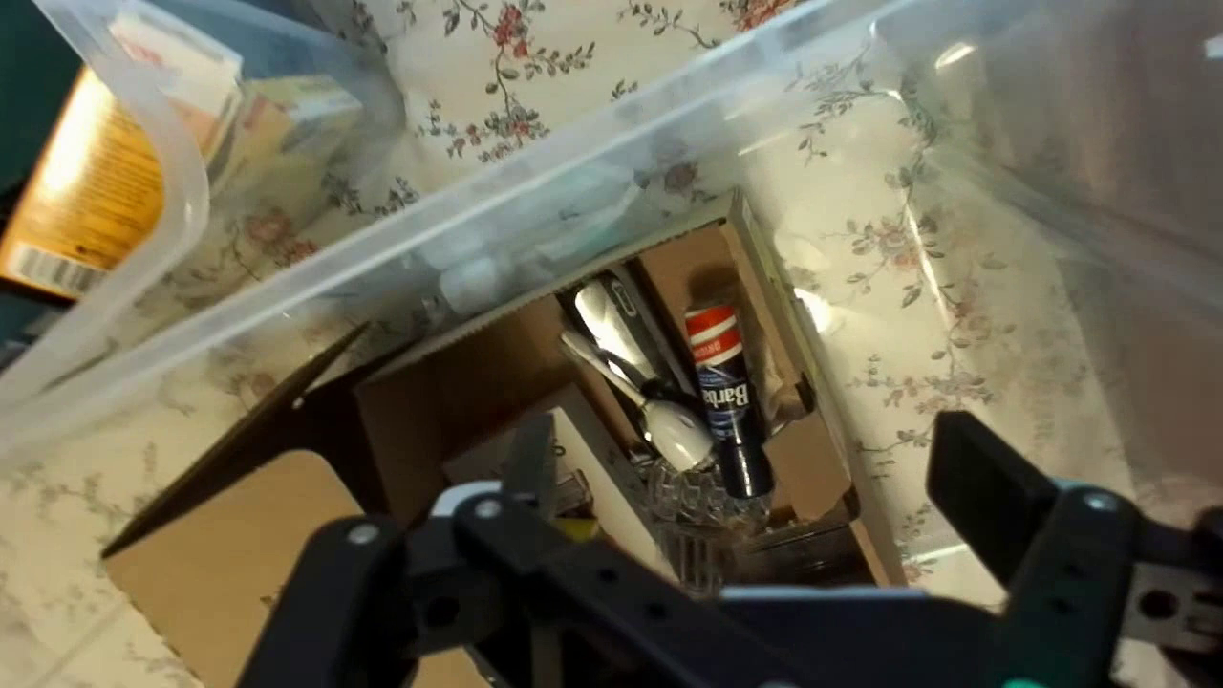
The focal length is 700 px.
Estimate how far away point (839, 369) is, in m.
0.468
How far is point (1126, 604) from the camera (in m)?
0.087
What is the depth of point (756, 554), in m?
0.510
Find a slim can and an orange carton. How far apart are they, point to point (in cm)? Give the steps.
Slim can: pixel (720, 383), depth: about 42.8 cm
Orange carton: pixel (86, 191), depth: about 30.8 cm
Offset in the image plane: about 31.0 cm
Depth offset = 42.8 - 30.8 = 12.0 cm
Straight-line distance = sqrt(offset in the image plane^2 + depth offset^2) = sqrt(31.0^2 + 12.0^2) = 33.2 cm
